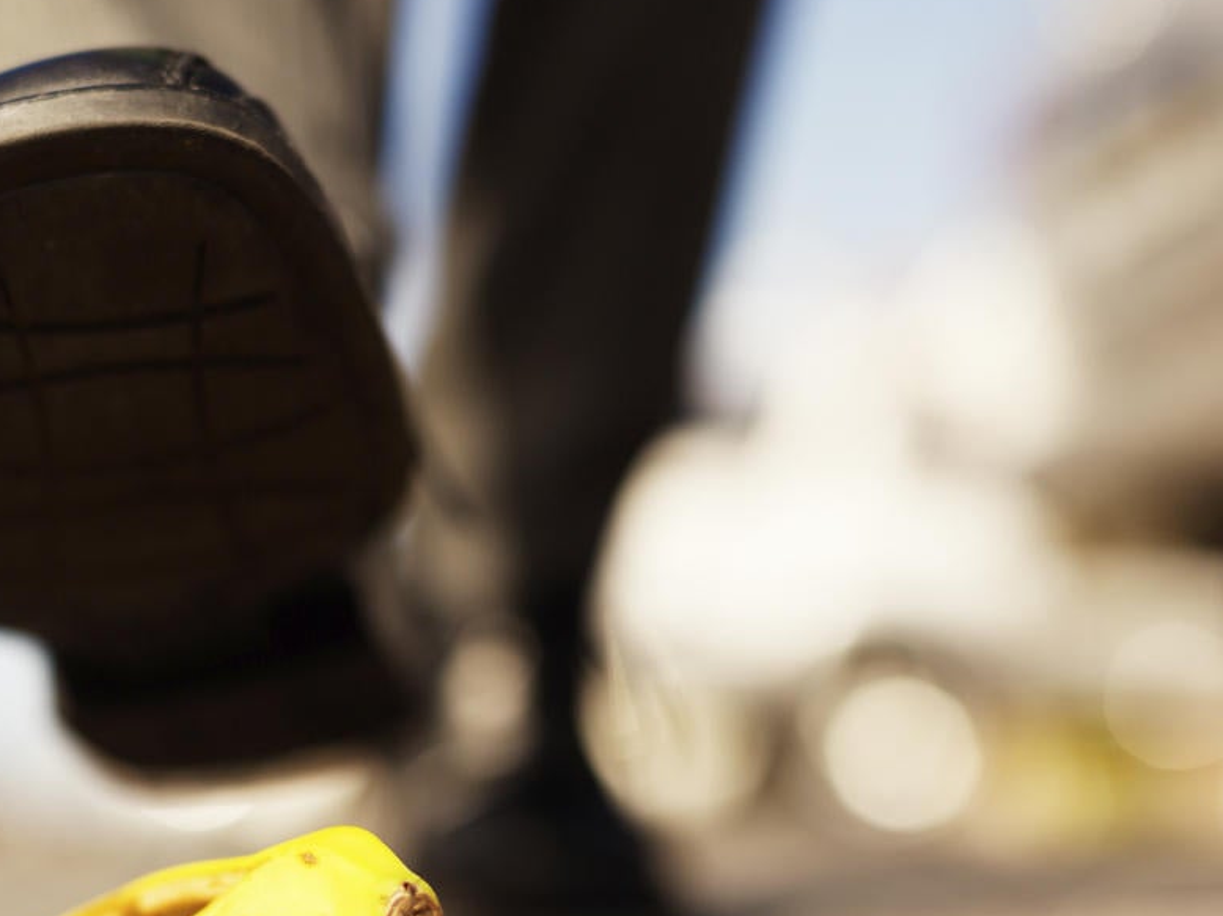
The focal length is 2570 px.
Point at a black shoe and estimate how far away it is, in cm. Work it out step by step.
Pixel: (132, 407)
Endpoints: (13, 73), (257, 758)
Size in the image = sqrt((257 - 13)**2 + (758 - 73)**2) = 727 px
Physical size ~ 16.5 cm
Depth = focal length * physical size / size in the image = 2570 * 16.5 / 727 = 58.3 cm
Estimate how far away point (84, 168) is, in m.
0.542
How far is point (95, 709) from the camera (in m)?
0.729
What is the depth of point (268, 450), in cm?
60.5
